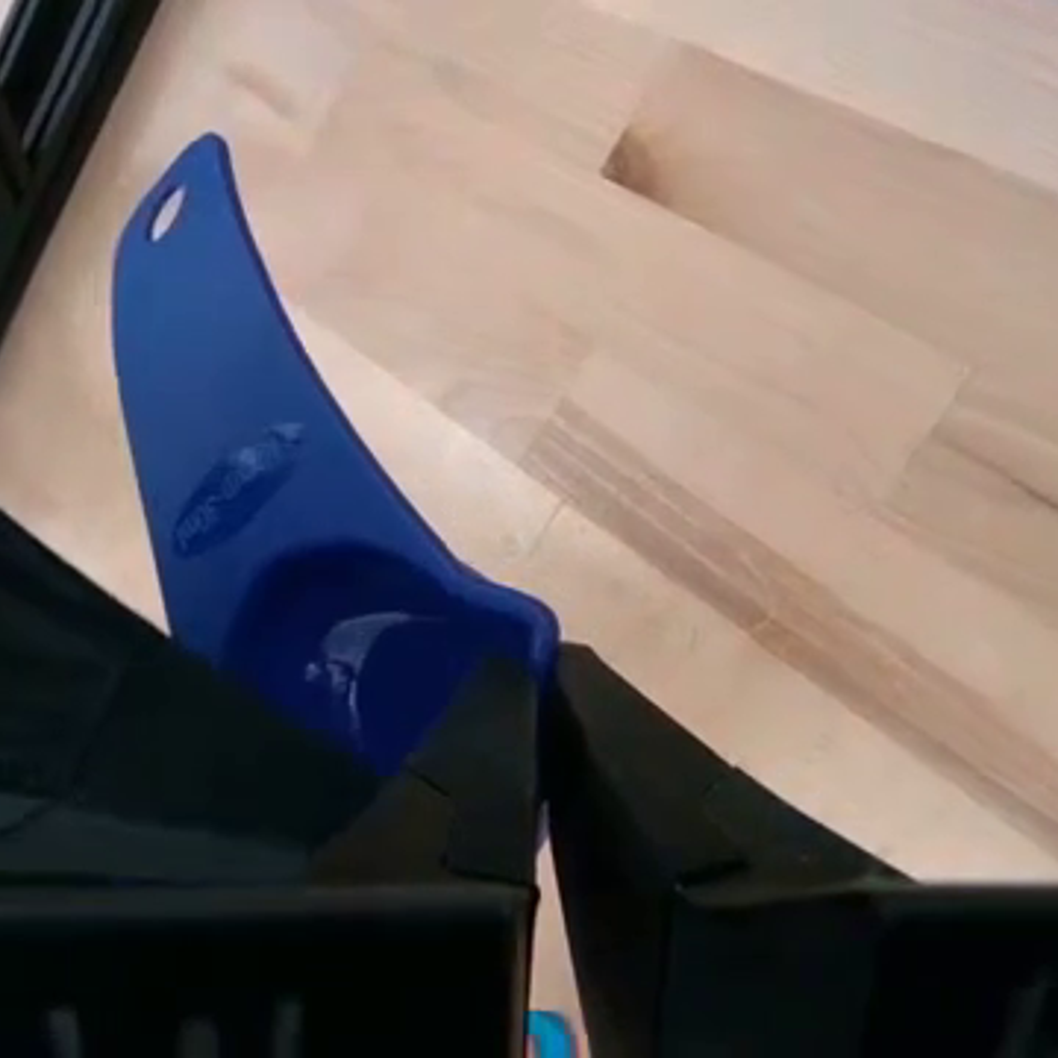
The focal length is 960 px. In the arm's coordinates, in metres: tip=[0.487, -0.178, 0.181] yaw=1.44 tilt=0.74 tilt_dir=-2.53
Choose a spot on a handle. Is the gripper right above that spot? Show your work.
Handle: at (189, 324)
Going straight down, the gripper lands at: (842, 700)
Error right in the image ≈ -0.058 m
Error up in the image ≈ 0.058 m
Image right, in the arm's axes = (cos(yaw), sin(yaw)) = (cos(1.44), sin(1.44)) = (0.130, 0.991)
Image up, in the arm's axes = (-sin(yaw), cos(yaw)) = (-0.991, 0.130)
Move = error right * image right + error up * image up = -0.058 * (0.130, 0.991) + 0.058 * (-0.991, 0.130) = (-0.065, -0.050) m
Goal = tip + move = (0.487, -0.178) + (-0.065, -0.050) = (0.422, -0.228) m
Distance to move = sqrt((-0.065)^2 + (-0.050)^2) = 0.082 m
Lined up (within 0.02 m)? 0.082 >= 0.02, so no
